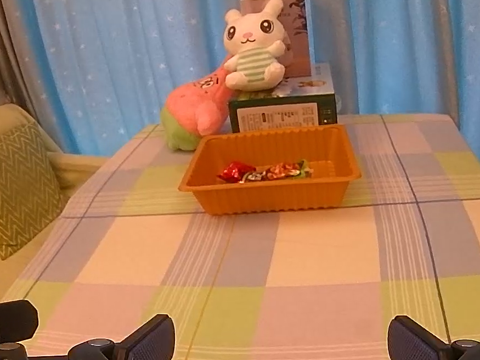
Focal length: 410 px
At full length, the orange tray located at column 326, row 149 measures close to 10.6 inches.
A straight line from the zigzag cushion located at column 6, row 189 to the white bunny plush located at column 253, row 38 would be 40.7 inches long.
